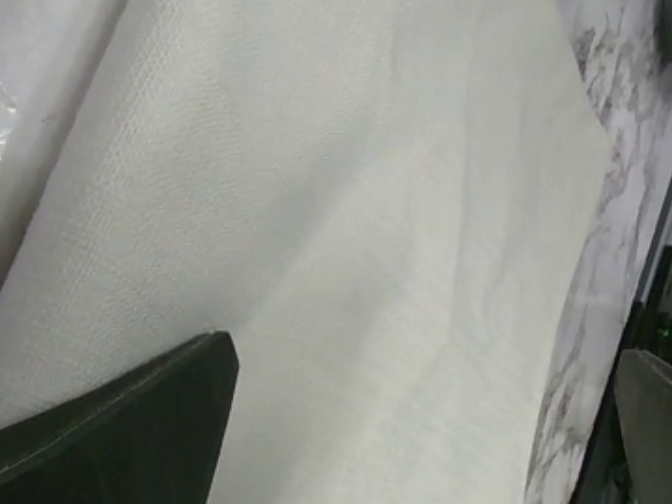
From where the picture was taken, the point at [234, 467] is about 163 mm away.
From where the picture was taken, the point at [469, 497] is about 265 mm away.
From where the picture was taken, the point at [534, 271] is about 305 mm away.
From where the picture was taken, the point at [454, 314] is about 246 mm away.
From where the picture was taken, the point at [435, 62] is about 226 mm away.
